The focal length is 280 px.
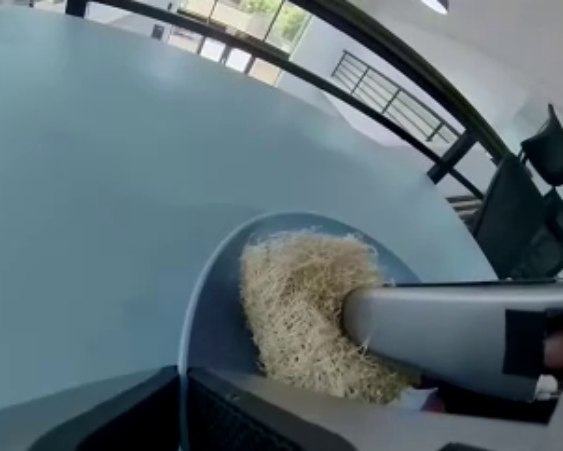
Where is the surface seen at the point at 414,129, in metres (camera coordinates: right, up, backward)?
(2.383, 1.634, -4.924)

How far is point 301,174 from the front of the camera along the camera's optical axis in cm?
34.5

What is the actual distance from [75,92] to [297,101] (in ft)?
1.600

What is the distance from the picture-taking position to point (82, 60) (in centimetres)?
27.1

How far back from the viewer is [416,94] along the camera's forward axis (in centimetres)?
504.0

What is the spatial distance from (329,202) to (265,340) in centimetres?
22.9

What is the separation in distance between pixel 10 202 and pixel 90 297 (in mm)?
80

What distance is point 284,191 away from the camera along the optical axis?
0.960 feet

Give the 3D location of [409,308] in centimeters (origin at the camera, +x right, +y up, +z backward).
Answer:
(4.9, -3.0, -10.8)

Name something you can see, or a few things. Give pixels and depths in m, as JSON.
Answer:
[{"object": "sponge", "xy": [301, 310], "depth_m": 0.128}, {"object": "plate", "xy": [217, 306], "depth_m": 0.144}]

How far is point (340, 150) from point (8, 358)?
52.9cm

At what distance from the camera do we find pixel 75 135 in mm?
177

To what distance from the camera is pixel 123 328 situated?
0.373 ft

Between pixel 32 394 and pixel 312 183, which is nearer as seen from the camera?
pixel 32 394

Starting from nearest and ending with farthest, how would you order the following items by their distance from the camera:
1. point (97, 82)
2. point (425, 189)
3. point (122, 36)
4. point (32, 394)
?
point (32, 394) → point (97, 82) → point (122, 36) → point (425, 189)

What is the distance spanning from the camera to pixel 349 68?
6689 millimetres

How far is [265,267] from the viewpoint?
134 mm

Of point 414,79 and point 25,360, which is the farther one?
point 414,79
